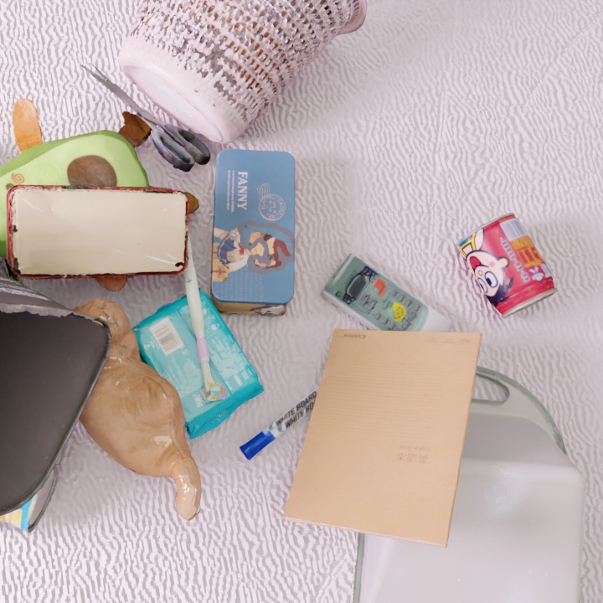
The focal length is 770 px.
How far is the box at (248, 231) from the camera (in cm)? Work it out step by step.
Opposite edges: (258, 150), (251, 314)
Real size ~ 17.4 cm
Size in the image = sqrt((258 - 251)**2 + (314 - 150)**2) = 164 px
Depth = focal length * real size / size in the image = 770 * 17.4 / 164 = 81.7 cm
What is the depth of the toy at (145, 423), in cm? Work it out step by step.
Opposite edges: (75, 309), (200, 496)
Real size ~ 21.2 cm
Size in the image = sqrt((200 - 75)**2 + (496 - 309)**2) = 225 px
Depth = focal length * real size / size in the image = 770 * 21.2 / 225 = 72.6 cm
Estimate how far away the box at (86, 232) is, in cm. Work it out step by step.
Opposite edges: (5, 232), (187, 232)
Real size ~ 17.2 cm
Size in the image = 187 - 5 = 182 px
Depth = focal length * real size / size in the image = 770 * 17.2 / 182 = 72.8 cm
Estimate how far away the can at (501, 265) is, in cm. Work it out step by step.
Opposite edges: (482, 227), (529, 304)
Real size ~ 9.5 cm
Size in the image = sqrt((529 - 482)**2 + (304 - 227)**2) = 90 px
Depth = focal length * real size / size in the image = 770 * 9.5 / 90 = 81.3 cm
